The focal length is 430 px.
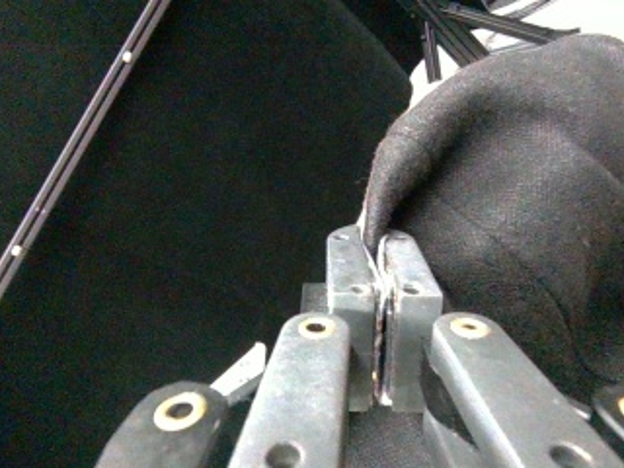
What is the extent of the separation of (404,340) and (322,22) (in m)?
1.458

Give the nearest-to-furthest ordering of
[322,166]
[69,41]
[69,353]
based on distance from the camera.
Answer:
[69,41] < [69,353] < [322,166]

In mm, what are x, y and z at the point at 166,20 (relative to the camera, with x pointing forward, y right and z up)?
(1150, -389, 575)

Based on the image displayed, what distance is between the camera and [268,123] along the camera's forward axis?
1331 mm

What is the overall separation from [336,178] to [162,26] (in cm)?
68.9

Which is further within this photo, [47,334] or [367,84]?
[367,84]

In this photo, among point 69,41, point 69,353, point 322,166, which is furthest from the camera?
point 322,166

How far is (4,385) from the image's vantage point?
3.676 ft

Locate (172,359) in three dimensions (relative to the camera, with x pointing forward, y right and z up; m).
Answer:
(1.311, -0.424, -0.384)

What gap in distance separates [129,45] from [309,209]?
0.697 metres

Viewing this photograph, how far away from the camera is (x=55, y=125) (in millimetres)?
1065

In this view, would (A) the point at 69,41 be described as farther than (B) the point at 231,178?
No

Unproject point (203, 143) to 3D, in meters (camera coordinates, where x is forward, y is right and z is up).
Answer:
(1.249, -0.314, 0.265)

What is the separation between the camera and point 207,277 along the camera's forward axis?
4.327 ft

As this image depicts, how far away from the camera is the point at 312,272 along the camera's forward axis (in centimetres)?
148.7

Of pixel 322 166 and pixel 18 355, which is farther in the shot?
pixel 322 166

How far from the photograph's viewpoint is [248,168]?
1324 mm

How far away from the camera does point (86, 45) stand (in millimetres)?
1068

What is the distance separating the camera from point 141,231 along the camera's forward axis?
120.8 centimetres

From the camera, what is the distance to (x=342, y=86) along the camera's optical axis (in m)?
1.431

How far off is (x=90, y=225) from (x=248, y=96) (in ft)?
1.887

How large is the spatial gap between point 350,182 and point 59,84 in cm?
89.4

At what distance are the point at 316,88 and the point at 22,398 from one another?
48.25 inches
